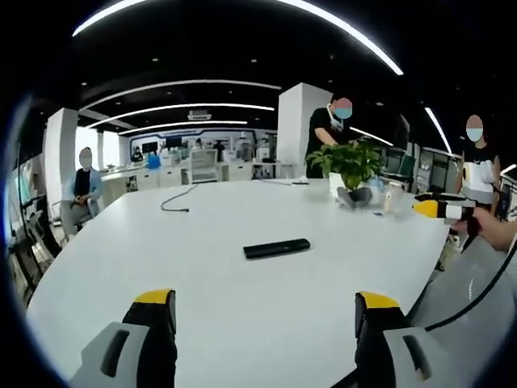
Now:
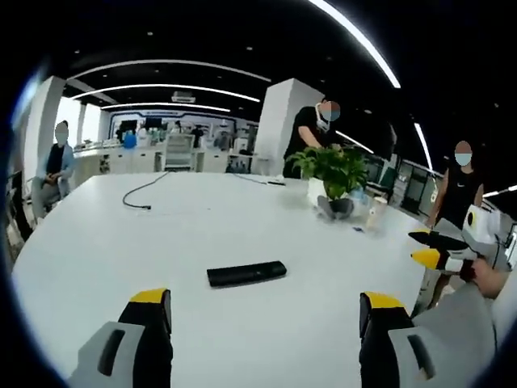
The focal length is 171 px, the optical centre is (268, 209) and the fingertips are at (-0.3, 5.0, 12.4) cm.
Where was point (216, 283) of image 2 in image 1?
[250, 256]
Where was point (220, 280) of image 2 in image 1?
[254, 254]
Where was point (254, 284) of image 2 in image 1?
[283, 256]
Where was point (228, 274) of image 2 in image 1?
[260, 249]
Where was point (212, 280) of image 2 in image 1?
[248, 254]
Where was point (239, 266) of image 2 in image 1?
[269, 244]
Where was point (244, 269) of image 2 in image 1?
[273, 246]
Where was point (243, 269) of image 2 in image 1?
[273, 246]
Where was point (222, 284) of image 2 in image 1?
[256, 257]
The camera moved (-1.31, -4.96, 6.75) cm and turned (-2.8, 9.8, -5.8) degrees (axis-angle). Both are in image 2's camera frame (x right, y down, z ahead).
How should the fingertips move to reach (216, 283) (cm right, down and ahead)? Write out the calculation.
Same point in image 1: (250, 256)
Lens distortion: too large to triangulate
Estimated depth ≈ 25.6 cm
Right of the camera ≈ -8.7 cm
Down from the camera ≈ 12.3 cm
From the fingertips = (right, down, depth) - fingertips = (-8.7, 12.3, 25.6) - (-0.3, 5.0, 12.4) = (-8.4, 7.3, 13.2) cm
Between the fingers? no
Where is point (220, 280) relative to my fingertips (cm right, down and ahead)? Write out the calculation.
Same point in image 1: (254, 254)
Lens distortion: too large to triangulate
Estimated depth ≈ 26.0 cm
Right of the camera ≈ -8.1 cm
Down from the camera ≈ 12.0 cm
From the fingertips = (right, down, depth) - fingertips = (-8.1, 12.0, 26.0) - (-0.3, 5.0, 12.4) = (-7.8, 7.0, 13.6) cm
Between the fingers? no
